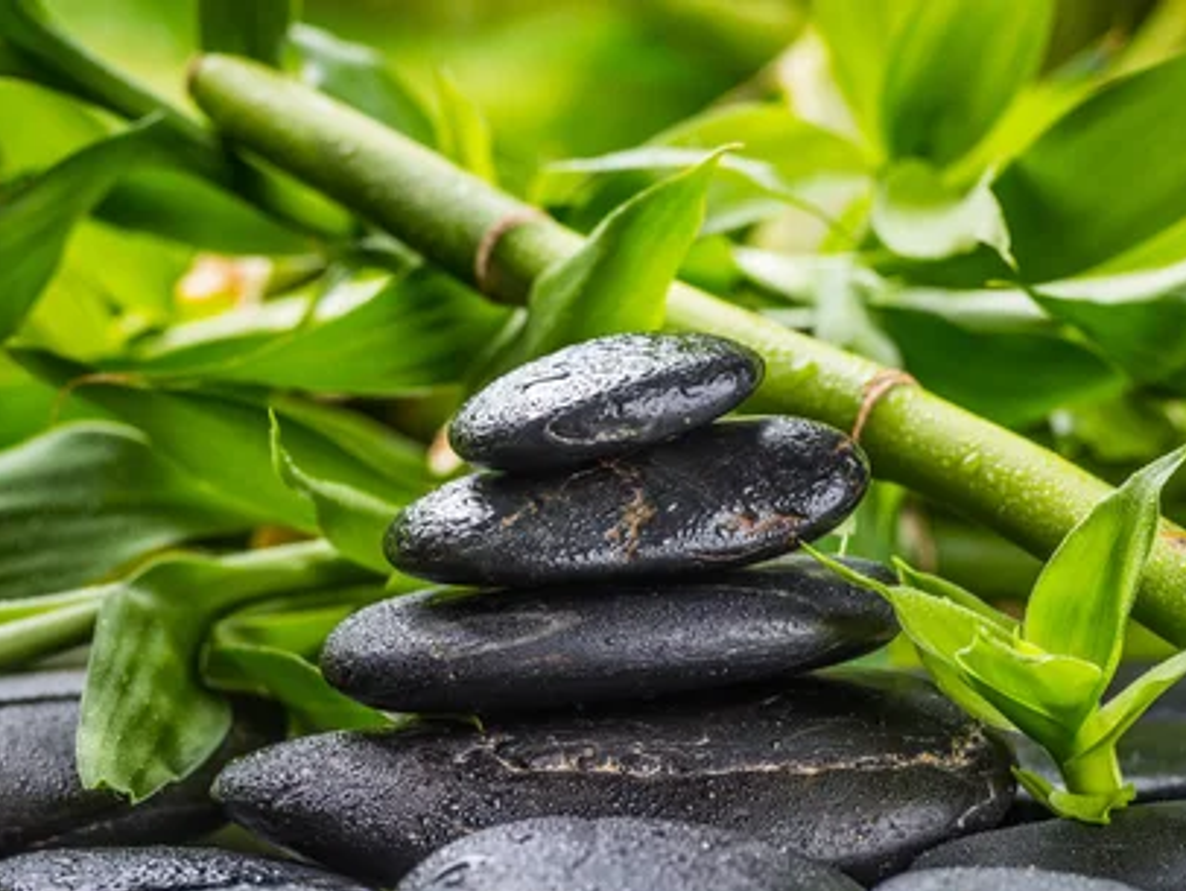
**What depth would a depth sensor at the camera report for the green leaf located at <337, 340>?
A: 37.0 cm
B: 17.8 cm
C: 77.1 cm
D: 8.5 cm**
A: 37.0 cm

**What depth would a depth sensor at the camera report for the top stone of stack located at <603, 401>?
A: 17.4 cm
B: 29.3 cm
C: 10.3 cm
D: 49.5 cm**
B: 29.3 cm

**What depth would a depth sensor at the camera report for the wet black stone located at <644, 763>?
A: 30.4 cm
B: 54.8 cm
C: 98.8 cm**
A: 30.4 cm

**What depth would a depth sensor at the camera report for the spot at pixel <147, 816>?
A: 58.6 cm
B: 33.6 cm**
B: 33.6 cm

**What depth would a depth sensor at the camera report for the bamboo leaf located at <1099, 571>?
A: 29.2 cm
B: 54.2 cm**
A: 29.2 cm

